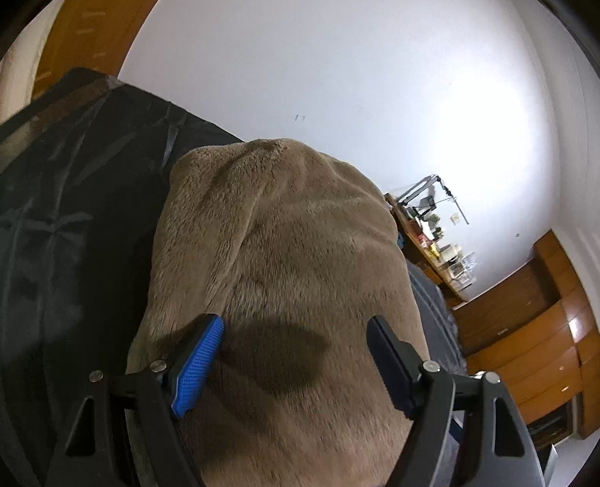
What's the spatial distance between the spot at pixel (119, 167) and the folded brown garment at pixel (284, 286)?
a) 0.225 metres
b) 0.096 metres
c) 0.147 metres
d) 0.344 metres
a)
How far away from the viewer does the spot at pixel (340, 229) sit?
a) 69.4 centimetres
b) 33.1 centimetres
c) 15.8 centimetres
c)
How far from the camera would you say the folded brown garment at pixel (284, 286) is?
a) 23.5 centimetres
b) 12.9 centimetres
b)
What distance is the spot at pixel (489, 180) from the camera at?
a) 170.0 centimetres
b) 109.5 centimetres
a)
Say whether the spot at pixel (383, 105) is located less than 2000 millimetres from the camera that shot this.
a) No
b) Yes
b)
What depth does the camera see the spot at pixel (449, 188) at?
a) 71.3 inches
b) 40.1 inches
a)
